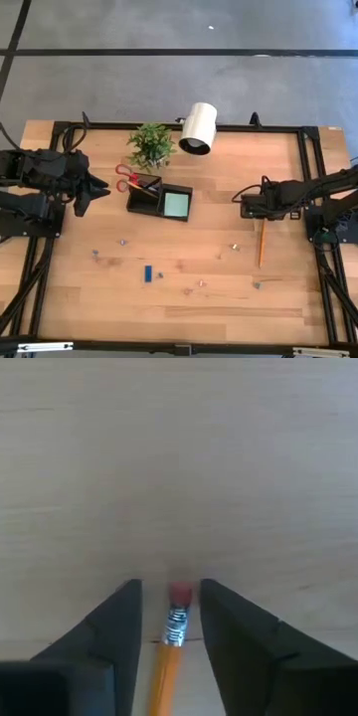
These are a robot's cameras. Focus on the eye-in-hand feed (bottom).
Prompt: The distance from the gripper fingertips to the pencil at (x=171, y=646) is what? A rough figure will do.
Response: The pencil at (x=171, y=646) is 2 cm away.

